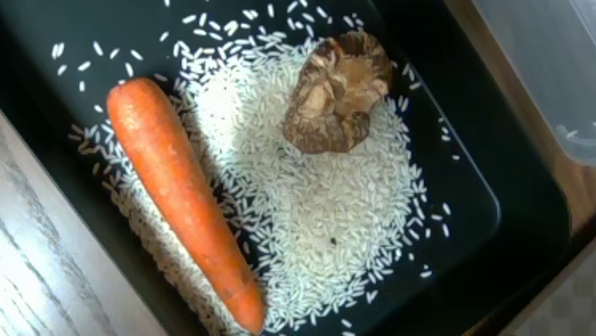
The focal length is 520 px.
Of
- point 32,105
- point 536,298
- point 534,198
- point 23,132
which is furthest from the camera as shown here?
point 536,298

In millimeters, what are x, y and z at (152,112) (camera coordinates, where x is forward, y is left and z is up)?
(222, 64, 24)

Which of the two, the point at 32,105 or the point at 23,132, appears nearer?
the point at 23,132

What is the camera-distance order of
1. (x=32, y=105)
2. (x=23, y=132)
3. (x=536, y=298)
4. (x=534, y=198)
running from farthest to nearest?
(x=536, y=298)
(x=534, y=198)
(x=32, y=105)
(x=23, y=132)

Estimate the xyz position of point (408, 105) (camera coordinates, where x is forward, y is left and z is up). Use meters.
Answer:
(0.281, -0.057, 0.032)

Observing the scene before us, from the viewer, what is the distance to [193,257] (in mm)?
241

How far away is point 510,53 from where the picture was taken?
11.33 inches

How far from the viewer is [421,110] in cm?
28.3

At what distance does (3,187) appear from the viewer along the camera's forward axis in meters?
0.24

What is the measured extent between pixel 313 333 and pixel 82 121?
160mm

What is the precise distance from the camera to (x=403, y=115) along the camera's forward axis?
28.1 cm

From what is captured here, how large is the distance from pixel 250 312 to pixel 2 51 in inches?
6.85

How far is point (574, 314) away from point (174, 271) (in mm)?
226

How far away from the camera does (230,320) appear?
0.26 metres

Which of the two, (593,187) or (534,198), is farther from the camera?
(593,187)

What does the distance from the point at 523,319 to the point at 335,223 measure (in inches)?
4.85

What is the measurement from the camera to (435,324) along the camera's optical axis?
265 millimetres

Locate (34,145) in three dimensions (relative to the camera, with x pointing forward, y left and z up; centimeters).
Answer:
(21.8, 11.7, 1.0)

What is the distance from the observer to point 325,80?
248 mm

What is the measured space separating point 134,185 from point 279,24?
0.355ft

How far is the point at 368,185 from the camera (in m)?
0.28

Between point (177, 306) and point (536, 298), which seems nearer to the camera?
point (177, 306)
